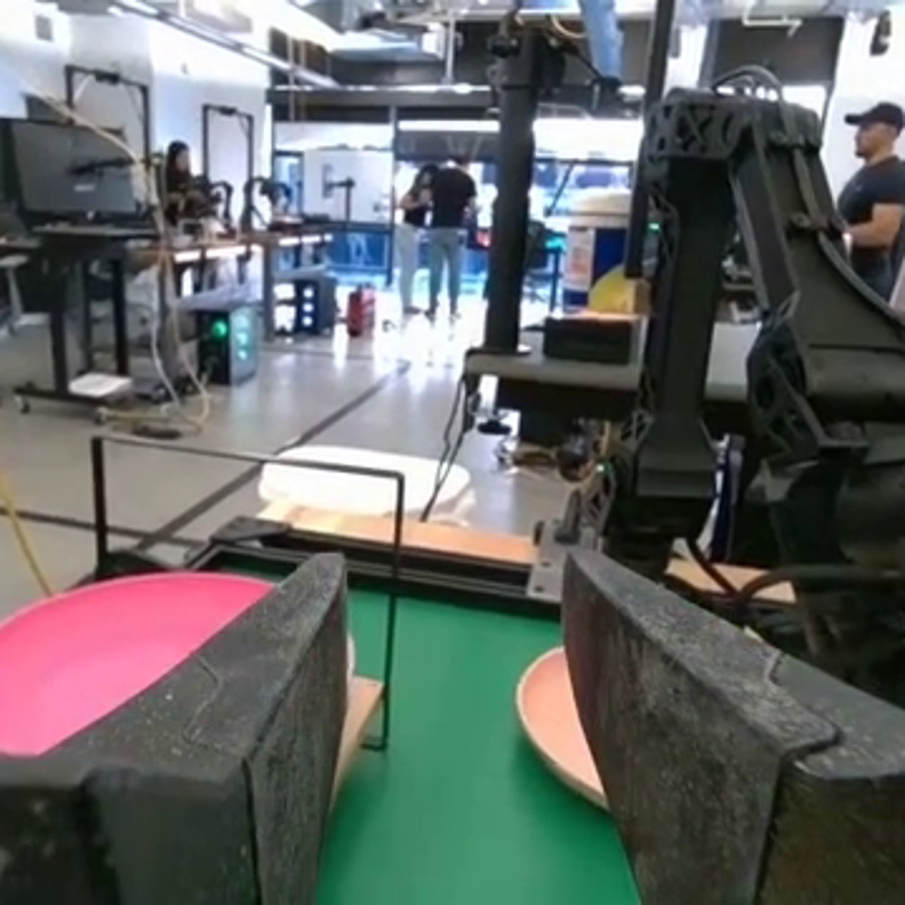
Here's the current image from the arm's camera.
how much to nudge the hand left or right for the hot pink plate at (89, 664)
Give it in cm. Number only. Use signs: + is right. -17.5
How far is it, along the gripper's heading, from the fingertips to the hot pink plate in cm? Number only. 28.8
Looking at this wrist-camera photo, should the end effector go up or down to be pointed right at the hot pink plate? down
